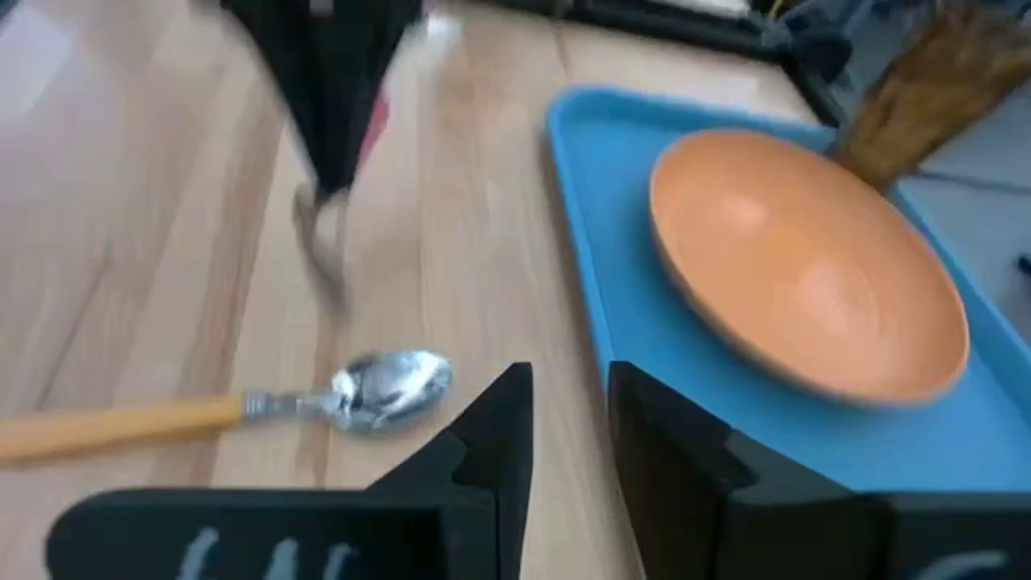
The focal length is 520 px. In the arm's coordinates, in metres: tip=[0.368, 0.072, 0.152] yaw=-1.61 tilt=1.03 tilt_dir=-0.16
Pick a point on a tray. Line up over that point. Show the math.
Tray: pixel (951, 445)
Spot straight below the gripper: (472, 544)
Gap right in the image: about 0.308 m
Gap up in the image: about 0.073 m
Image right, in the arm's axes = (cos(yaw), sin(yaw)) = (cos(-1.61), sin(-1.61)) = (-0.039, -0.999)
Image up, in the arm's axes = (-sin(yaw), cos(yaw)) = (0.999, -0.039)
Move = gap right * image right + gap up * image up = 0.308 * (-0.039, -0.999) + 0.073 * (0.999, -0.039) = (0.061, -0.311) m
Target = tip + move = (0.368, 0.072) + (0.061, -0.311) = (0.429, -0.239) m
Distance to move = sqrt(0.061^2 + (-0.311)^2) = 0.317 m
Lined up before the move (within 0.02 m)? 0.317 >= 0.02, so no
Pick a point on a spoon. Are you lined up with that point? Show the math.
Spoon: pixel (389, 387)
Spot straight below the gripper: (472, 544)
Gap right in the image: about -0.044 m
Gap up in the image: about 0.062 m
Image right, in the arm's axes = (cos(yaw), sin(yaw)) = (cos(-1.61), sin(-1.61)) = (-0.039, -0.999)
Image up, in the arm's axes = (-sin(yaw), cos(yaw)) = (0.999, -0.039)
Move = gap right * image right + gap up * image up = -0.044 * (-0.039, -0.999) + 0.062 * (0.999, -0.039) = (0.064, 0.042) m
Target = tip + move = (0.368, 0.072) + (0.064, 0.042) = (0.432, 0.114) m
Distance to move = sqrt(0.064^2 + 0.042^2) = 0.077 m
Lined up (within 0.02 m)? 0.077 >= 0.02, so no
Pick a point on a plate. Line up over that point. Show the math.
Plate: pixel (803, 266)
Spot straight below the gripper: (472, 544)
Gap right in the image: about 0.242 m
Gap up in the image: about 0.204 m
Image right, in the arm's axes = (cos(yaw), sin(yaw)) = (cos(-1.61), sin(-1.61)) = (-0.039, -0.999)
Image up, in the arm's axes = (-sin(yaw), cos(yaw)) = (0.999, -0.039)
Move = gap right * image right + gap up * image up = 0.242 * (-0.039, -0.999) + 0.204 * (0.999, -0.039) = (0.194, -0.250) m
Target = tip + move = (0.368, 0.072) + (0.194, -0.250) = (0.562, -0.178) m
Distance to move = sqrt(0.194^2 + (-0.250)^2) = 0.316 m
Lined up before the move (within 0.02 m)? 0.316 >= 0.02, so no
